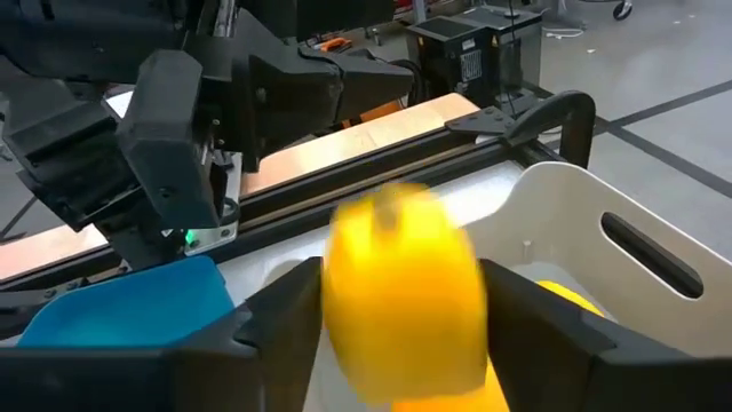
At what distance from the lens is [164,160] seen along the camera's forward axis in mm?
107

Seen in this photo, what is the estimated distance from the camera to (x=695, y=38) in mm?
2372

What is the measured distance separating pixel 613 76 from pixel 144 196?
8.920 feet

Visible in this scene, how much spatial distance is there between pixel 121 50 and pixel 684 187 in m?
1.858

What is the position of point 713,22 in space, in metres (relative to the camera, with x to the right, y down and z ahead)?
(2.330, -1.248, 2.478)

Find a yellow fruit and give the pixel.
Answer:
(394, 247)

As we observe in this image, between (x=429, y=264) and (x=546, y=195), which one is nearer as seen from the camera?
(x=429, y=264)

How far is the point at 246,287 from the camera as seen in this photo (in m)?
0.322

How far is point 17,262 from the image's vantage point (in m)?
0.445

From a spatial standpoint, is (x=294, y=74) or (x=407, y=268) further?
(x=294, y=74)

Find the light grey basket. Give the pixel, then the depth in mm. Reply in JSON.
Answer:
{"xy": [573, 196], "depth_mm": 223}

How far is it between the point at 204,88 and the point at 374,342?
0.325 feet

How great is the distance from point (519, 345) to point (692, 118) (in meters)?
2.314

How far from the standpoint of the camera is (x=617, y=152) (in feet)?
5.578

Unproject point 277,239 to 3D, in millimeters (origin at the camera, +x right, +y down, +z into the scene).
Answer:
(-86, 31, 358)

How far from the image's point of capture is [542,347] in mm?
72

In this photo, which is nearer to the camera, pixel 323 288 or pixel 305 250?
pixel 323 288

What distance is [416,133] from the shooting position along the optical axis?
1.505 feet

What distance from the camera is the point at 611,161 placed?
165.9 centimetres
